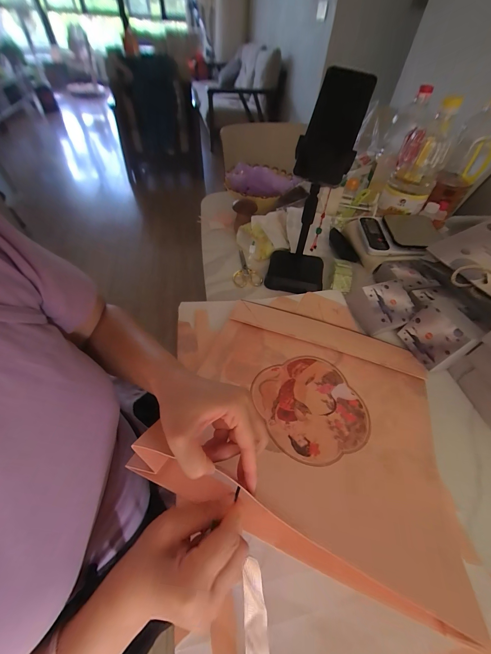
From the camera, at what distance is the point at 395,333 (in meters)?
0.494

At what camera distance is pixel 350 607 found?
0.259m

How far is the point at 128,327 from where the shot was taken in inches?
14.17

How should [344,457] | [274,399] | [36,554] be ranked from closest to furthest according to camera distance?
[36,554], [344,457], [274,399]

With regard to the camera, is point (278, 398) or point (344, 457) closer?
point (344, 457)

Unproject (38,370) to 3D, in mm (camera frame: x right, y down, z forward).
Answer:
(-172, 36, 214)

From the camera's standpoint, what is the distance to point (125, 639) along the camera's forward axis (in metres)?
0.209

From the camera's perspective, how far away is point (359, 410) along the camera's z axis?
1.225ft

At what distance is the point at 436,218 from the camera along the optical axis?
64.6 cm

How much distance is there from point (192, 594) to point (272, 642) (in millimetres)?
138

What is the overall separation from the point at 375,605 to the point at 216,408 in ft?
0.845

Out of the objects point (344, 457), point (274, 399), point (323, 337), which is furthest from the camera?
point (323, 337)

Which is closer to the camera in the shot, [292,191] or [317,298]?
[317,298]

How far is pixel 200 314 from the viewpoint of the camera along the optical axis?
19.10 inches

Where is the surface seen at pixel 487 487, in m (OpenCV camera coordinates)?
(0.330, 0.220, 0.350)

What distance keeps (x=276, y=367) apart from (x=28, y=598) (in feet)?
1.107

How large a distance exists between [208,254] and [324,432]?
0.469 meters

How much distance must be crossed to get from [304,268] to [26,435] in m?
0.569

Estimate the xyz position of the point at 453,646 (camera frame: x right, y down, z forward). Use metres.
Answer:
(0.199, 0.305, 0.245)

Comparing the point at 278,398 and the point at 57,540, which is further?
the point at 278,398

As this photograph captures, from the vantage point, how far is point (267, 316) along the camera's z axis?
49.3 centimetres

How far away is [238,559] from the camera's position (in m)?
0.207

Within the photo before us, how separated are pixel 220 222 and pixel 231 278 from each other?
0.242 metres
